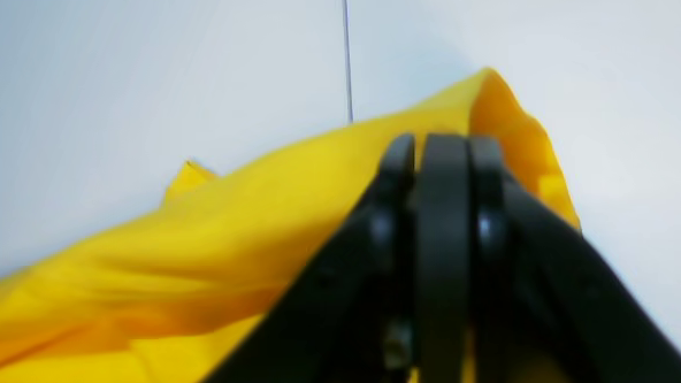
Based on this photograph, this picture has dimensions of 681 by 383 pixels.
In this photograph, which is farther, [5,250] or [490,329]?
[5,250]

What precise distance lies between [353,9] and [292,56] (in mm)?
33

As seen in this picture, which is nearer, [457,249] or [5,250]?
[457,249]

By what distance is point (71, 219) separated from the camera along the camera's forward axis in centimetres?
29.6

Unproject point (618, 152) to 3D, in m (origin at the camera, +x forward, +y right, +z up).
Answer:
(0.209, 0.097, 0.014)

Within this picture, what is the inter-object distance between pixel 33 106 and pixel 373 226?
28.1cm

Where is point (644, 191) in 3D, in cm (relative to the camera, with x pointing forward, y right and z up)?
(20.1, 10.3, 0.0)

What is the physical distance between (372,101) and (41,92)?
0.17 metres

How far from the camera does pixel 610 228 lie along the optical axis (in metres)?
0.20

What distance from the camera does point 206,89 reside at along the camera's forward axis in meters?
0.29

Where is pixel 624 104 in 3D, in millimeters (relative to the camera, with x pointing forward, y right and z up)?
(214, 101, 32)

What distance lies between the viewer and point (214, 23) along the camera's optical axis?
0.30 meters

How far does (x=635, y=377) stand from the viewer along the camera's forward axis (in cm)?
6.2

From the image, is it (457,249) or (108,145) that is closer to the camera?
(457,249)

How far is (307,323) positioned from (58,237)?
24.5cm

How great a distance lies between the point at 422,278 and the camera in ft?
0.29

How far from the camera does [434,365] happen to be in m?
0.09

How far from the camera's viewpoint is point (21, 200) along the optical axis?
0.31 meters

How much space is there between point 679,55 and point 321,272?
18.5cm

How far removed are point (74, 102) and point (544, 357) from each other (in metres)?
0.29

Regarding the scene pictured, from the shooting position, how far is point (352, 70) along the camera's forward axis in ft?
0.87
